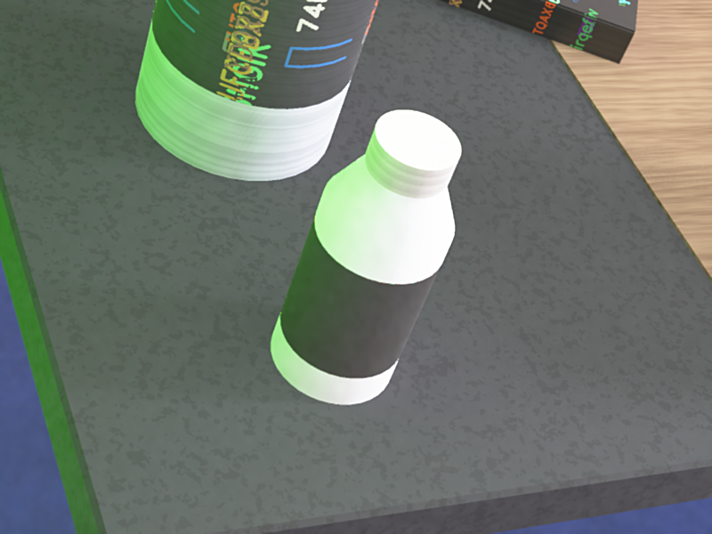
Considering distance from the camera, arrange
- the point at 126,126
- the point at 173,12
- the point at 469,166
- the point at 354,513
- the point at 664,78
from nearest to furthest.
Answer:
the point at 354,513, the point at 173,12, the point at 126,126, the point at 469,166, the point at 664,78

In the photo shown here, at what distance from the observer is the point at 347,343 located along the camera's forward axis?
53.6 centimetres

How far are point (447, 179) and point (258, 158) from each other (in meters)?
0.144

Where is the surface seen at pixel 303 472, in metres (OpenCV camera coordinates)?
(-0.018, 0.073, 0.532)

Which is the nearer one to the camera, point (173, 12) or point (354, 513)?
point (354, 513)

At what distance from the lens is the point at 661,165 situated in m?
0.724

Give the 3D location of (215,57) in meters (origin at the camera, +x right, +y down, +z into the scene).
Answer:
(-0.056, -0.083, 0.593)

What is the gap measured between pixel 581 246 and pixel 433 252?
16.8cm

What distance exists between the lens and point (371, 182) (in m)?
0.503

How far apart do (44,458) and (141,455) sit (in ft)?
3.574

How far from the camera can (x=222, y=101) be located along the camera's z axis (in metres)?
0.605

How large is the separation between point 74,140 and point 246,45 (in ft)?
0.292

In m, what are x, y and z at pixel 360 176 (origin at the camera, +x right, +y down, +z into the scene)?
(0.002, -0.031, 0.507)

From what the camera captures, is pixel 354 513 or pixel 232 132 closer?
pixel 354 513

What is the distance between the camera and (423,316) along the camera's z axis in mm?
605

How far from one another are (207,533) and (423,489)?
0.084m

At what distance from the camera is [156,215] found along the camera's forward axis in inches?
23.75

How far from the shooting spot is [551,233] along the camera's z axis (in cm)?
66.6

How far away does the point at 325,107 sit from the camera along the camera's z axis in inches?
24.57

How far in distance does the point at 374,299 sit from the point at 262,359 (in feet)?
0.214

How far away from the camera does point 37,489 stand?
154.0 cm

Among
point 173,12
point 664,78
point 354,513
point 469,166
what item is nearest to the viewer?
point 354,513
